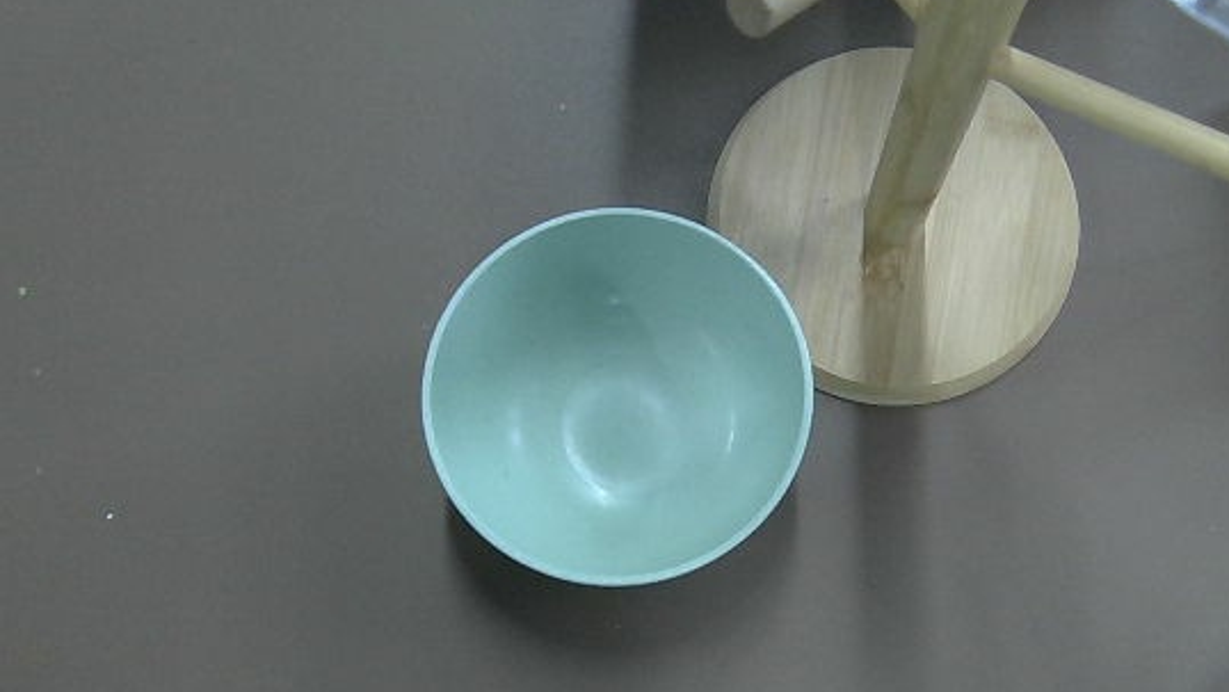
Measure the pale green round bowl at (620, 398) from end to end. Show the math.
Actual size ≈ 13.6 cm
Endpoints: (480, 534), (754, 260)
Size in the image = √((754 - 480)² + (534 - 260)²) = 387 px
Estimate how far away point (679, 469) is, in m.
0.411
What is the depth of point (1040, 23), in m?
0.457
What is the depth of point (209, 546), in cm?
41.2
